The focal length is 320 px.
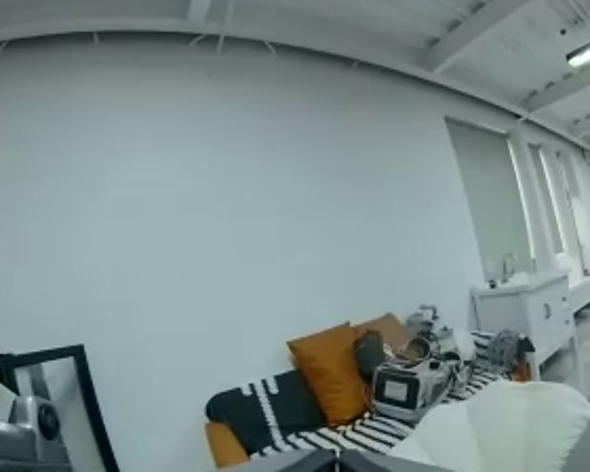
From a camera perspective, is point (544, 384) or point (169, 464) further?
point (169, 464)

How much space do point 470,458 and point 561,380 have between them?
1694 millimetres

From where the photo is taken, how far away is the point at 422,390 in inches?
46.14

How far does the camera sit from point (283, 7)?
2018 mm

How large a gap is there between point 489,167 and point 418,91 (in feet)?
4.07

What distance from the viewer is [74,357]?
3.967 feet

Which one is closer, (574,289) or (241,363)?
(241,363)

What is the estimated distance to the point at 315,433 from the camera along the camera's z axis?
1.33 meters

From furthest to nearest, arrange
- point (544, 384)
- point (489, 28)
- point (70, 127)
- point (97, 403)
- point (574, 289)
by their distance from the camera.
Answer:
point (574, 289), point (489, 28), point (70, 127), point (97, 403), point (544, 384)

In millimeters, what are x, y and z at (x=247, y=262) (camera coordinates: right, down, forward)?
(-254, 137, 1705)

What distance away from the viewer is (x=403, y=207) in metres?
2.25

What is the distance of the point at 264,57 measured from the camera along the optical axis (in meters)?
2.14

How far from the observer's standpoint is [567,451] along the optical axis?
637 mm

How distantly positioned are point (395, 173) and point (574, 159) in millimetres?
4548

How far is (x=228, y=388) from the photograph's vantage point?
4.860 feet

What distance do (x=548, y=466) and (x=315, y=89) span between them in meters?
2.47

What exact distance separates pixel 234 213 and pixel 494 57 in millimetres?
2909

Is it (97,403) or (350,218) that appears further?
(350,218)

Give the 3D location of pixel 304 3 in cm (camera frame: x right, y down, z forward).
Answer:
(2.2, -159.1, 200.0)

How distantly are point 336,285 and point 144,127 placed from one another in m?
1.40

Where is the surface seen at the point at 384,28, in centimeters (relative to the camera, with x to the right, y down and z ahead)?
(65.2, -167.1, 231.1)

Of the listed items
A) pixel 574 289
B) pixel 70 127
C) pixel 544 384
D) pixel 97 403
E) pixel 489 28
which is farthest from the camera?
pixel 574 289

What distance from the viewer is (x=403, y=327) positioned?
72.85 inches
